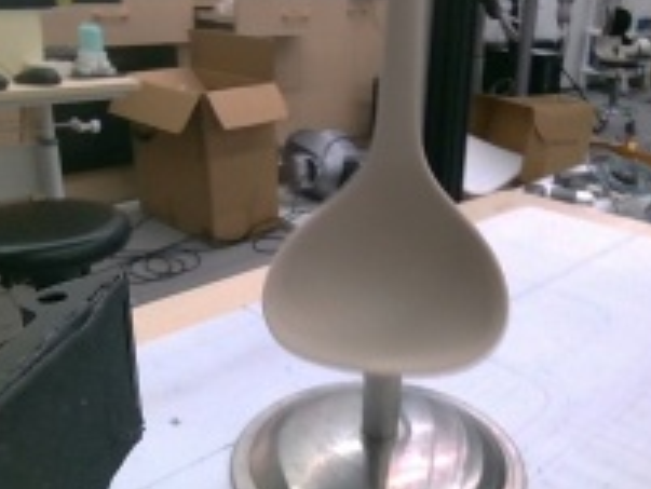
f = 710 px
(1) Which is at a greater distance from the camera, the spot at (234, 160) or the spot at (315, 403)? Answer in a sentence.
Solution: Checking the spot at (234, 160) against the spot at (315, 403), the farther from the camera turns out to be the spot at (234, 160).
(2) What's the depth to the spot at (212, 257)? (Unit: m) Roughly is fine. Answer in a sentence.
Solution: The camera is separated from the spot at (212, 257) by 2.4 m.
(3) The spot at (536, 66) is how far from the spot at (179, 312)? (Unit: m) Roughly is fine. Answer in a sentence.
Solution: The vector from the spot at (179, 312) to the spot at (536, 66) has a length of 3.6 m.
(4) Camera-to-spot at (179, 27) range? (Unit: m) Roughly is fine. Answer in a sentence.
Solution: From where the picture was taken, the spot at (179, 27) is about 2.9 m away.
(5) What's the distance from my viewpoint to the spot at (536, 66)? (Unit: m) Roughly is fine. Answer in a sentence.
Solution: The z-distance from the camera to the spot at (536, 66) is 3.7 m.
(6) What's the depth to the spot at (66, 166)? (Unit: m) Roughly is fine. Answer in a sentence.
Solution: The spot at (66, 166) is at a depth of 2.7 m.
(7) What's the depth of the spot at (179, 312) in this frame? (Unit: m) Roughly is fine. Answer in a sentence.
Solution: From where the picture was taken, the spot at (179, 312) is about 0.5 m away.
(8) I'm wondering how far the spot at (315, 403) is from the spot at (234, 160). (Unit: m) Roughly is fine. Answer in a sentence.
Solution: The Euclidean distance from the spot at (234, 160) to the spot at (315, 403) measures 2.1 m.
